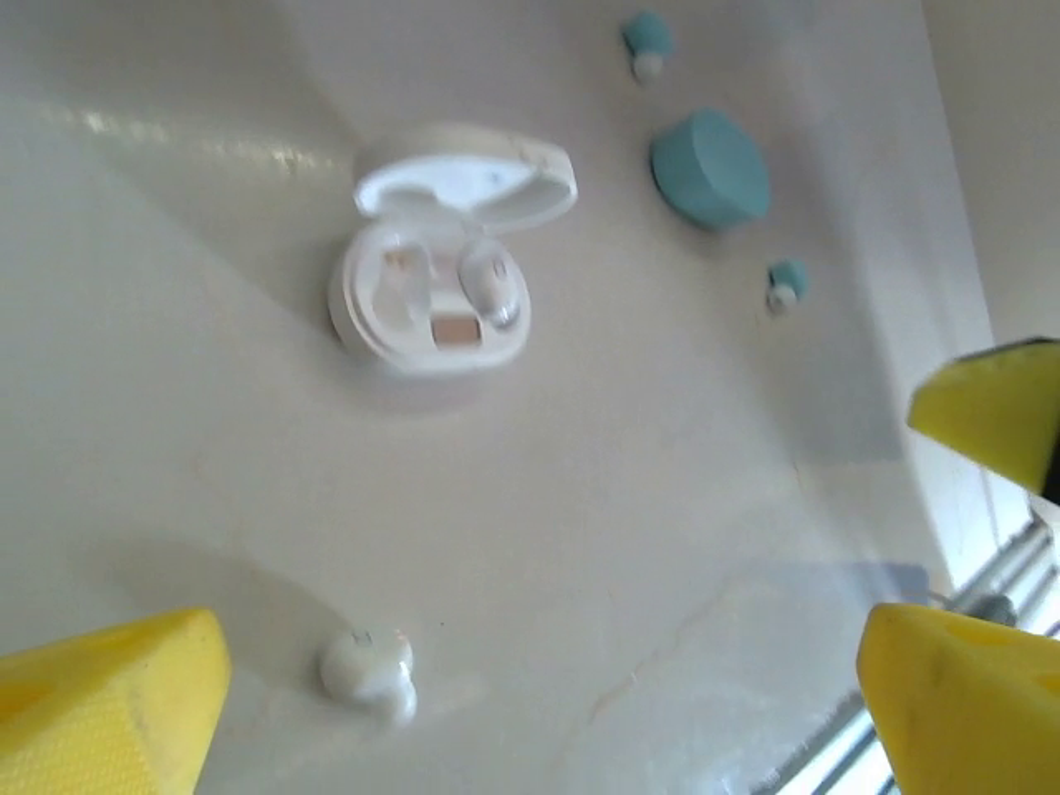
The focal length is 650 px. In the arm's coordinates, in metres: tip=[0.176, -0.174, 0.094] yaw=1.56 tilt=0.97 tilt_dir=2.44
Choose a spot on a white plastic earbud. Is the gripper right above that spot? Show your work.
White plastic earbud: pixel (366, 666)
Where the gripper would land: (302, 607)
Gap right in the image ≈ 0.011 m
Gap up in the image ≈ -0.013 m
Image right, in the arm's axes = (cos(yaw), sin(yaw)) = (cos(1.56), sin(1.56)) = (0.011, 1.000)
Image up, in the arm's axes = (-sin(yaw), cos(yaw)) = (-1.000, 0.011)
Move = gap right × image right + gap up × image up = 0.011 × (0.011, 1.000) + (-0.013) × (-1.000, 0.011) = (0.013, 0.011) m
Goal = tip + move = (0.176, -0.174) + (0.013, 0.011) = (0.189, -0.163) m
Length of the move = √(0.013² + 0.011²) = 0.017 m
Lined up (within 0.02 m)? 0.017 < 0.02, so yes
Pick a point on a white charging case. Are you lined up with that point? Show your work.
White charging case: pixel (439, 186)
Where the gripper would land: (302, 607)
Gap right in the image ≈ 0.012 m
Gap up in the image ≈ 0.099 m
Image right, in the arm's axes = (cos(yaw), sin(yaw)) = (cos(1.56), sin(1.56)) = (0.011, 1.000)
Image up, in the arm's axes = (-sin(yaw), cos(yaw)) = (-1.000, 0.011)
Move = gap right × image right + gap up × image up = 0.012 × (0.011, 1.000) + 0.099 × (-1.000, 0.011) = (-0.099, 0.013) m
Goal = tip + move = (0.176, -0.174) + (-0.099, 0.013) = (0.077, -0.161) m
Length of the move = √((-0.099)² + 0.013²) = 0.100 m
Lined up (within 0.02 m)? 0.100 ≥ 0.02, so no
